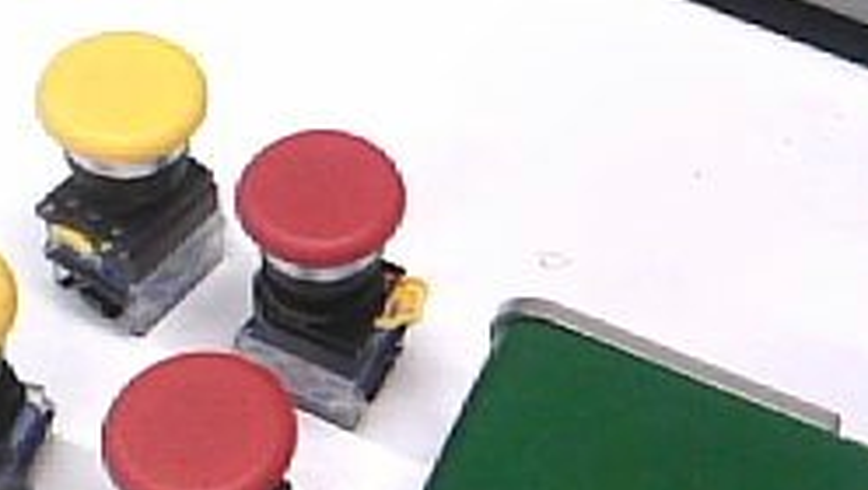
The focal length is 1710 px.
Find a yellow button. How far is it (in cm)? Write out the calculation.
Pixel: (124, 92)
Endpoints: (40, 98), (204, 98)
Size in the image = 204 - 40 = 164 px
Real size ≈ 3.6 cm
Distance from the camera = focal length × real size / size in the image = 1710 × 3.6 / 164 = 37.5 cm
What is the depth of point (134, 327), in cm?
43.6
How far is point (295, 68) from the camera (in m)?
0.51
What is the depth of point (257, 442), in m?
0.35
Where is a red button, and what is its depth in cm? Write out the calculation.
Pixel: (201, 435)
Endpoints: (103, 437), (295, 437)
Size in the image = 295 - 103 = 192 px
Real size ≈ 3.7 cm
Distance from the camera = focal length × real size / size in the image = 1710 × 3.7 / 192 = 33.0 cm
